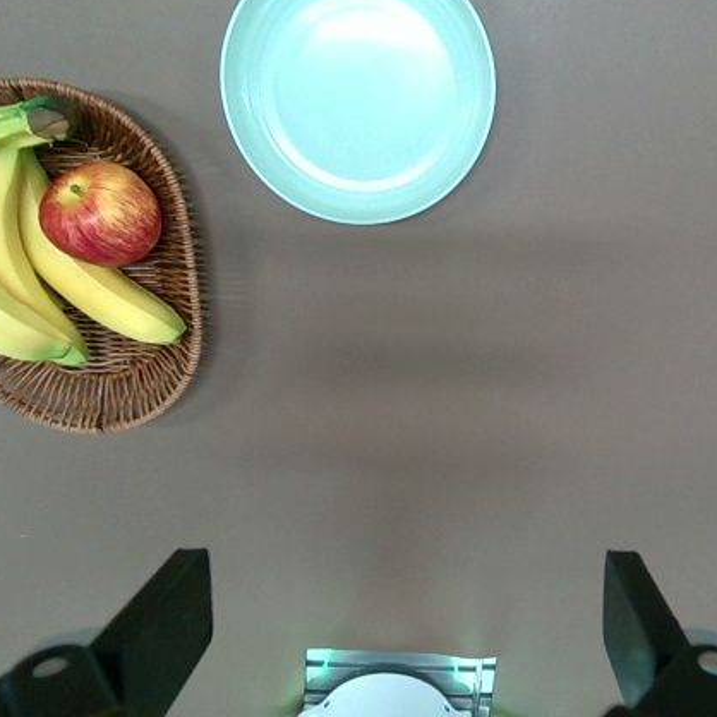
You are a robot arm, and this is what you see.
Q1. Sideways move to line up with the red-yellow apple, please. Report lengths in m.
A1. 0.233 left

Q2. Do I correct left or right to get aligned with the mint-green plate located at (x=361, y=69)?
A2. left

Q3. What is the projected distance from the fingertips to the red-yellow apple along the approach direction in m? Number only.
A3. 0.297

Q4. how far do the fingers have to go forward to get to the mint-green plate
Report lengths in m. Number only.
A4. 0.349

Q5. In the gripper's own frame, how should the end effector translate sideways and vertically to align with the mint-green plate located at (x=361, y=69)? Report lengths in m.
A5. 0.057 left and 0.213 up

